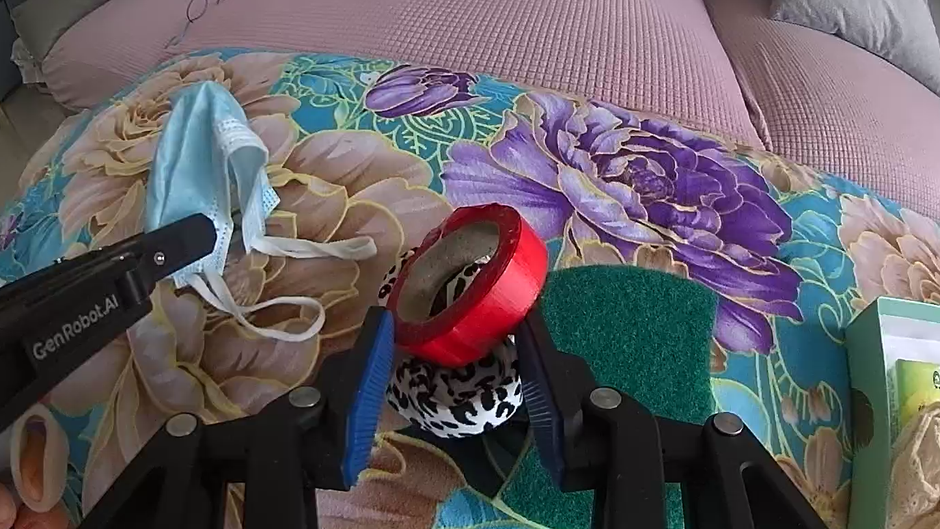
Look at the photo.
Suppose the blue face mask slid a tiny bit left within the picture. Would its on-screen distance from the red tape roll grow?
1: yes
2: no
1
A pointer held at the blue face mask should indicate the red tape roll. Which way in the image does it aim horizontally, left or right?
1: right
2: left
1
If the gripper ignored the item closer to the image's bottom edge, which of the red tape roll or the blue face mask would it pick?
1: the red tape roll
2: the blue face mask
2
